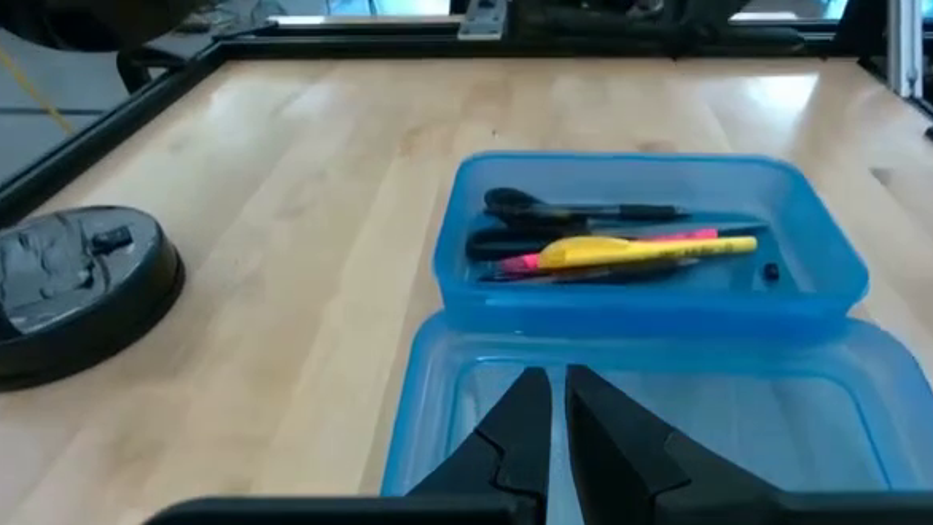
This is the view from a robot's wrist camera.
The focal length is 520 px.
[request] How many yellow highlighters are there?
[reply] Just one
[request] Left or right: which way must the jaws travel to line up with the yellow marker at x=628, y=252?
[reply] right
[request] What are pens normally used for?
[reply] Writing or drawing
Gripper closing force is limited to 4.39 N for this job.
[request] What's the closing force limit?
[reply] The closing force limit is 4.39 N.
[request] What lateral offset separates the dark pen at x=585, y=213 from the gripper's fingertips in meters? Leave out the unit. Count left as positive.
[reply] -0.044
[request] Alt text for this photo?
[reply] A robot gripper reaches toward an open blue plastic case of stationery on a wooden table.
